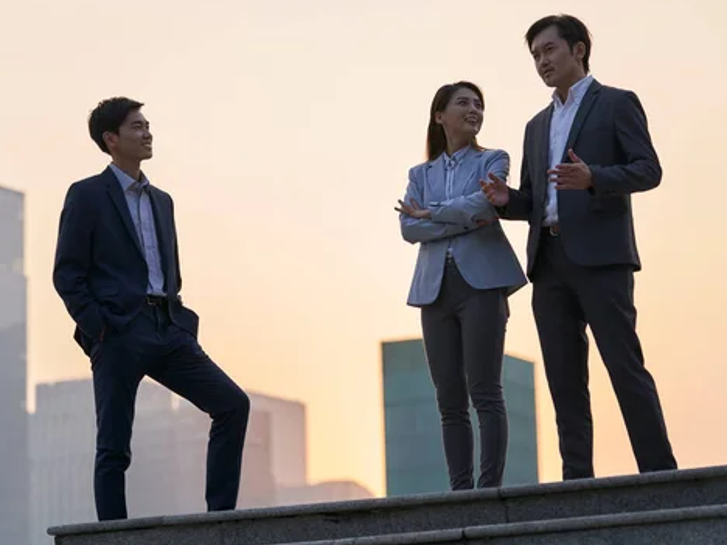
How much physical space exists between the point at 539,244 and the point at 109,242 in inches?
80.7

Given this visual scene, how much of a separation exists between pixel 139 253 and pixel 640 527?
3034 millimetres

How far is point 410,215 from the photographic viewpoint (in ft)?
28.8

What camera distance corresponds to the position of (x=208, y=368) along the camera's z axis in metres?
8.48

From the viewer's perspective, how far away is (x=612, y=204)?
7.92 meters

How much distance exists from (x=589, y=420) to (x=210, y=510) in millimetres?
1789

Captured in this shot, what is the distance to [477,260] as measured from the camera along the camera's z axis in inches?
337

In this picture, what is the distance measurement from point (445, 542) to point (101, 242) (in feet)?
8.42

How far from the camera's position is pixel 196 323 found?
8682 millimetres

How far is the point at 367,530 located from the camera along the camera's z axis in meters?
7.26

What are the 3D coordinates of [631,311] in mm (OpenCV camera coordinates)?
(1171, 170, 7854)

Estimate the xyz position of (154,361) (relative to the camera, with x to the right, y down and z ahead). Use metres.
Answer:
(-0.98, 0.41, 8.40)

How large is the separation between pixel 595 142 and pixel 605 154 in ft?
0.23

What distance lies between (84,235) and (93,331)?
1.65 ft

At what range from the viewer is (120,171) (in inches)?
344

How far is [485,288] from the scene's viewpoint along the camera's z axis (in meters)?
8.44

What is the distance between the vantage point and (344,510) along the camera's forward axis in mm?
7286

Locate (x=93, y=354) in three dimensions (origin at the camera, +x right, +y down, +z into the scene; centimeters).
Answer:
(-126, 39, 843)
